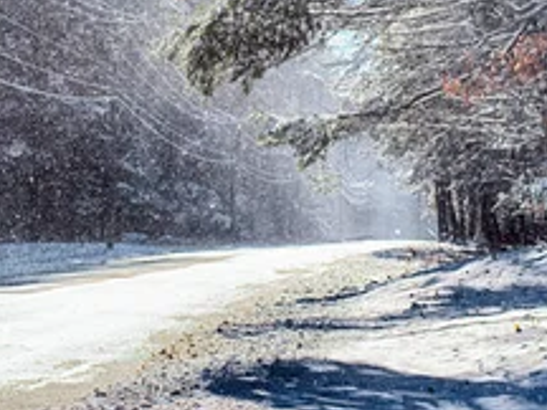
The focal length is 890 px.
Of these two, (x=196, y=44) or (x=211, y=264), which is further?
(x=211, y=264)

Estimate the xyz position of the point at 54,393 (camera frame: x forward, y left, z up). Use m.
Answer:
(6.39, 1.58, -1.35)

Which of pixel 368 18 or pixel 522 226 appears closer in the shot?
pixel 368 18

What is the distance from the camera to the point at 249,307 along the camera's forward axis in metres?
12.7

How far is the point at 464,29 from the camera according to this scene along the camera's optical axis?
35.9 ft

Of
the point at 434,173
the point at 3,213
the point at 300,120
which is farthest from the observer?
the point at 3,213

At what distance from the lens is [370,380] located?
6.69m

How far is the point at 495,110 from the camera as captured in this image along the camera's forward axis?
1384 cm

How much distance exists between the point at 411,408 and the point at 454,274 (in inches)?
376

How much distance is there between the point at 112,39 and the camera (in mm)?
37260

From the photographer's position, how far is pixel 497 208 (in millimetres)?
18120

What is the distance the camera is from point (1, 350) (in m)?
8.25

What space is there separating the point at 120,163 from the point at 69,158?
8.18 ft

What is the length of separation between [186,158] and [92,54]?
11.9 meters

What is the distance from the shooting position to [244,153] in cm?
6031

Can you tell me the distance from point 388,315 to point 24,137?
90.0 feet

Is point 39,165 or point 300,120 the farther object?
point 39,165

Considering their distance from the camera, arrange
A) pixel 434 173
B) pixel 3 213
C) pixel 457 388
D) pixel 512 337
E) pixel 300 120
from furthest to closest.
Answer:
pixel 3 213 > pixel 434 173 > pixel 300 120 > pixel 512 337 > pixel 457 388

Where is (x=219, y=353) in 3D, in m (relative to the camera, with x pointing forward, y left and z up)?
(8.22, 0.51, -1.33)

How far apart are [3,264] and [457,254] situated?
12540 millimetres

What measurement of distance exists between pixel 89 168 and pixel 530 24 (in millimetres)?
33084

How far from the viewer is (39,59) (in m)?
35.0

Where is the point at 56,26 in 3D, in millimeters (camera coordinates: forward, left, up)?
(35295, 8847, 7288)
